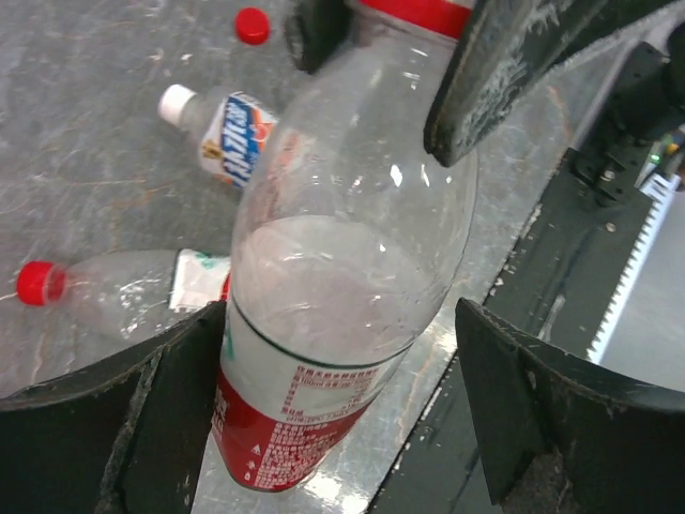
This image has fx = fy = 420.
1. Quick one: is the bottle @ (x=130, y=295) leftward of the tool tip?
Yes
2. Say whether the red cap @ (x=41, y=278) is less than 560 mm from the pincer tips.
Yes
3. For the next grasp on the white cap @ (x=177, y=95), shift left or shift right?
Left
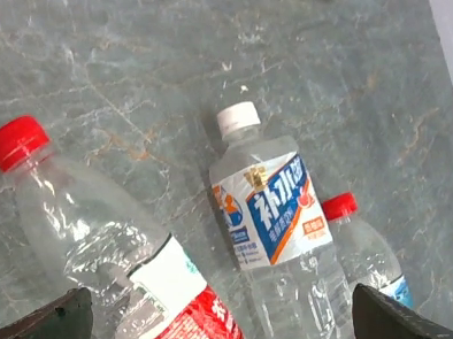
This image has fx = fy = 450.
4. Quick one: is the bottle @ (x=261, y=184) leftward of the tool tip?
No
5. Say whether the white cap @ (x=238, y=116) is less than 330 mm from the pincer tips.
Yes
6. For the next grasp on the red cap @ (x=21, y=136), shift left or shift right?
Left
